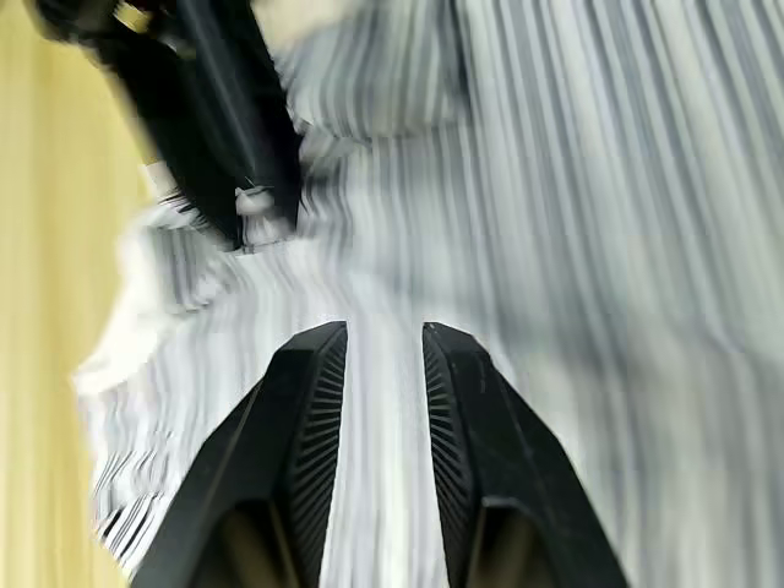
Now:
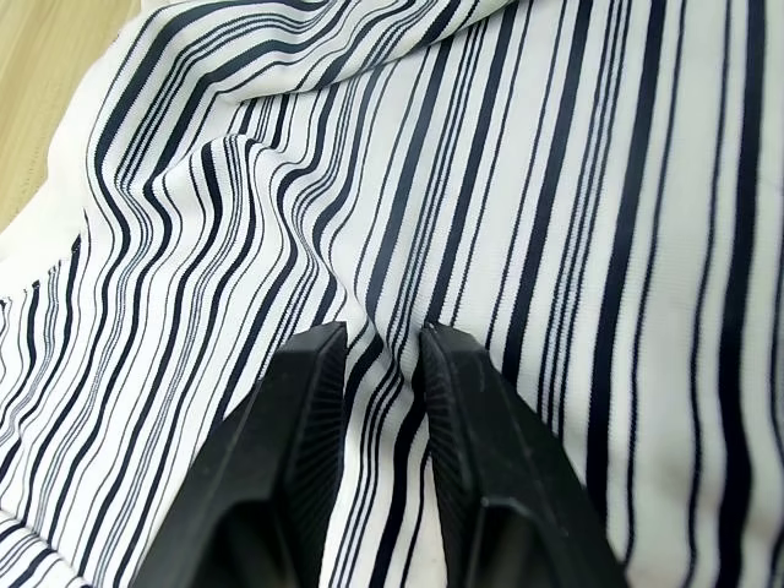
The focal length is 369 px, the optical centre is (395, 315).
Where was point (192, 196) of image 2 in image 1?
[237, 284]
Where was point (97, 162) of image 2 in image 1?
[172, 279]
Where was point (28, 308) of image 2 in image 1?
[147, 379]
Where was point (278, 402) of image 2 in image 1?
on the gripper
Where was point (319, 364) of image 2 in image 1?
on the gripper
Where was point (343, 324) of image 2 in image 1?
on the gripper
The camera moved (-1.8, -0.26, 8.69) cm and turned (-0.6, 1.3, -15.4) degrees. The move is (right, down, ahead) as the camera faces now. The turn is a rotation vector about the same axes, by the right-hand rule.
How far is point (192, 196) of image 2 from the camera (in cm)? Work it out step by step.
Same point in image 1: (237, 284)
Lens distortion: small
Corrected for the turn = (237, 284) rotated by (0.6, -1.3, 15.4) degrees = (241, 237)
Parallax in x = 241 − 192 = 49 px
Pixels from centre = 241 − 395 = -154 px
Depth = (focal length × move right − pixels from centre × move ahead) ÷ parallax = (369 × (-1.8) − (-154) × 8.69) ÷ 49 = (-664.2 − (-1338.26)) ÷ 49 = 674.06 ÷ 49 = 13.8 cm
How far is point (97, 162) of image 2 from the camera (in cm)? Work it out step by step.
Same point in image 1: (172, 279)
Lens distortion: small
Corrected for the turn = (172, 279) rotated by (0.6, -1.3, 15.4) degrees = (179, 215)
Parallax in x = 179 − 97 = 82 px
Pixels from centre = 179 − 395 = -216 px
Depth = (focal length × move right − pixels from centre × move ahead) ÷ parallax = (369 × (-1.8) − (-216) × 8.69) ÷ 82 = (-664.2 − (-1877.04)) ÷ 82 = 1212.84 ÷ 82 = 14.8 cm
